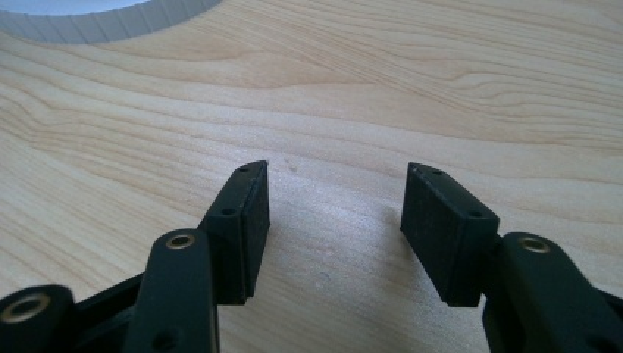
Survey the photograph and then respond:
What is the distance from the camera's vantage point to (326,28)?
162 mm

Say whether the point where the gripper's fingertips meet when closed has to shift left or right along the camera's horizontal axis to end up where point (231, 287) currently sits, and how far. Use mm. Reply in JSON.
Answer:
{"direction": "left", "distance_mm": 27}

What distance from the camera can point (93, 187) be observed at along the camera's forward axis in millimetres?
119

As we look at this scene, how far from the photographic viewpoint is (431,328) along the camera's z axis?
0.316ft

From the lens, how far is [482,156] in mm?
126

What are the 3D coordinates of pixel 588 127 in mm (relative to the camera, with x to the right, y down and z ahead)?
(116, -21, 133)

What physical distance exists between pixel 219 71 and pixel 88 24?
2.61 inches

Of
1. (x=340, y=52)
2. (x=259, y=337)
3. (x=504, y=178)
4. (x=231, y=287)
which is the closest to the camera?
(x=231, y=287)

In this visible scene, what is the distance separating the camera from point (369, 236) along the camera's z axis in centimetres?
11.0

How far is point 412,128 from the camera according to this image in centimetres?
13.2

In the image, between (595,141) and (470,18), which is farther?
(470,18)

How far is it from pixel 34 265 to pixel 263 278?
0.251 feet

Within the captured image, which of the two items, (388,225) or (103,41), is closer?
(388,225)

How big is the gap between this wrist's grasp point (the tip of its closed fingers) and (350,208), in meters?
0.008

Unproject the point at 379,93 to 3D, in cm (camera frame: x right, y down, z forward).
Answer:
(3.0, -3.7, 14.1)

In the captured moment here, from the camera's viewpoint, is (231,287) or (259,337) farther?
(259,337)

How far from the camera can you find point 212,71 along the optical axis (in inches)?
5.80

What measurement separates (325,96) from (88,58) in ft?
0.38

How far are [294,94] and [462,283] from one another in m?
0.10

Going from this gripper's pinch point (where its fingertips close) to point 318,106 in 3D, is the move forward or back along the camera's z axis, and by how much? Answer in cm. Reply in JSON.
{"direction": "forward", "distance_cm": 2.5}

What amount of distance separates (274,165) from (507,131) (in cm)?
9.7

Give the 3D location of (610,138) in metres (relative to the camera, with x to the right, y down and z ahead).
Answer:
(0.123, -0.015, 0.130)

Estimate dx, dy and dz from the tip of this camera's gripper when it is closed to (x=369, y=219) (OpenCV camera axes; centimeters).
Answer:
(1.2, 0.9, 0.1)

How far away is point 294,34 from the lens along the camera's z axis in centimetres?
15.9

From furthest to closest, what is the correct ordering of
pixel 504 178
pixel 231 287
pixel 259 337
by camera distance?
pixel 504 178, pixel 259 337, pixel 231 287

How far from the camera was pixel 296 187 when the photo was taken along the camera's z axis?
0.390 feet
